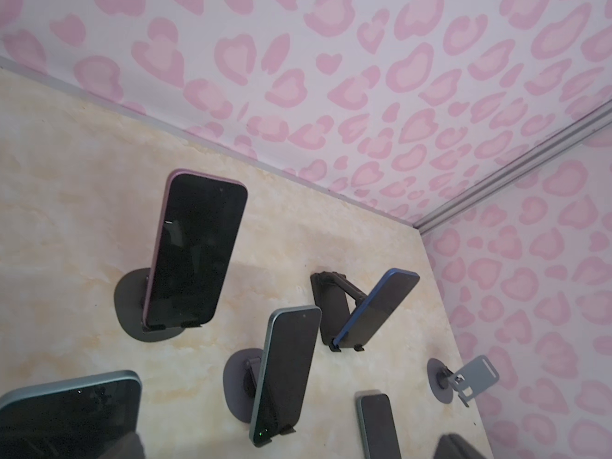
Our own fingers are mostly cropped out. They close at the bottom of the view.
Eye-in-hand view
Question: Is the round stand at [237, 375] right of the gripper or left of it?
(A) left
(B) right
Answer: A

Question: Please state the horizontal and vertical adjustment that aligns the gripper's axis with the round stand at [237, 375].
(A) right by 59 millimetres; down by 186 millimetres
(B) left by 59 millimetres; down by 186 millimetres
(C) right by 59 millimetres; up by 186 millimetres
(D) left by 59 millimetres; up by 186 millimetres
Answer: B

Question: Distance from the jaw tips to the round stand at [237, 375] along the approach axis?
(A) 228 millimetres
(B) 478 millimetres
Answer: A

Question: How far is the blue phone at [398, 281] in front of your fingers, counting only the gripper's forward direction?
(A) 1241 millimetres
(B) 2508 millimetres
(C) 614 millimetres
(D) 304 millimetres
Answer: D

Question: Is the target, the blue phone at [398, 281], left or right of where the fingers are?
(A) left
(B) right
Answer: B

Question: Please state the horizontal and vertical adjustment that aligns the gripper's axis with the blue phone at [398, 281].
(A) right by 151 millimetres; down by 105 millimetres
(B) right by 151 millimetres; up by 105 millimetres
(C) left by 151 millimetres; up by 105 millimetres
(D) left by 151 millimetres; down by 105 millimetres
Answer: A

